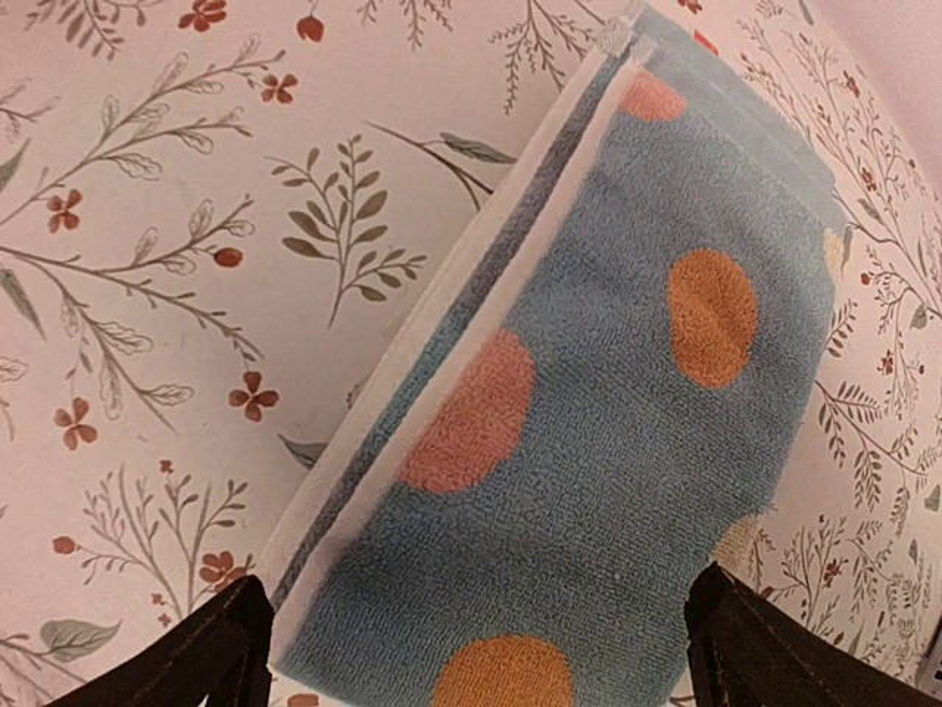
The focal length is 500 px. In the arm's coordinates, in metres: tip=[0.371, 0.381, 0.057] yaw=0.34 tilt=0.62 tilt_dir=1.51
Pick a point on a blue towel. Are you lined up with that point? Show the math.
Blue towel: pixel (633, 398)
Going straight down, the gripper lands at: (450, 570)
Offset right in the image: about 0.053 m
Offset up in the image: about 0.043 m
Image right, in the arm's axes = (cos(yaw), sin(yaw)) = (cos(0.34), sin(0.34)) = (0.943, 0.333)
Image up, in the arm's axes = (-sin(yaw), cos(yaw)) = (-0.333, 0.943)
Move = offset right * image right + offset up * image up = 0.053 * (0.943, 0.333) + 0.043 * (-0.333, 0.943) = (0.036, 0.058) m
New position = tip + move = (0.371, 0.381) + (0.036, 0.058) = (0.407, 0.439) m
Distance to move = sqrt(0.036^2 + 0.058^2) = 0.068 m
Lined up (within 0.02 m)? 0.068 >= 0.02, so no
